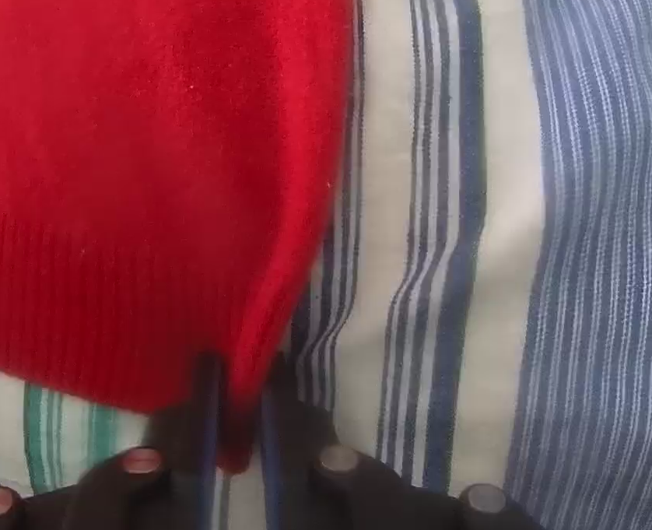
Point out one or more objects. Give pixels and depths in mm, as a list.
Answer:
- sweater (105,83): 117 mm

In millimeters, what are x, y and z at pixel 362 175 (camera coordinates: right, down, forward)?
(8, -20, 105)

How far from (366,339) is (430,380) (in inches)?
0.64

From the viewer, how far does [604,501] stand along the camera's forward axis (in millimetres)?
88

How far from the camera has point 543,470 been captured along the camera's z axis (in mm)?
92

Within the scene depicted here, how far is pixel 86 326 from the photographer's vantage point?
10.9 centimetres

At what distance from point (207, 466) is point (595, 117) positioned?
11.0 cm

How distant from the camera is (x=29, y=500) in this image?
0.209 feet

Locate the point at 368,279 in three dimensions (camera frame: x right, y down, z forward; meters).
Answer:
(0.009, 0.003, 0.103)

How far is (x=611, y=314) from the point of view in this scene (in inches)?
3.58

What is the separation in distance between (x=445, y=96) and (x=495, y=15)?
28 mm

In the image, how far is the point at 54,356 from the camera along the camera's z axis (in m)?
0.109

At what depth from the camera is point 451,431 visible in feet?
0.313

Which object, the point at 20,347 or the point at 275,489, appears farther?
the point at 20,347

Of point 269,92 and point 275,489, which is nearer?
point 275,489

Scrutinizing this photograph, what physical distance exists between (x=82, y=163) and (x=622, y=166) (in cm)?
13.5

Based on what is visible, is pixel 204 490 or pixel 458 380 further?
pixel 458 380

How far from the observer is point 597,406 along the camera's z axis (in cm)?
8.9
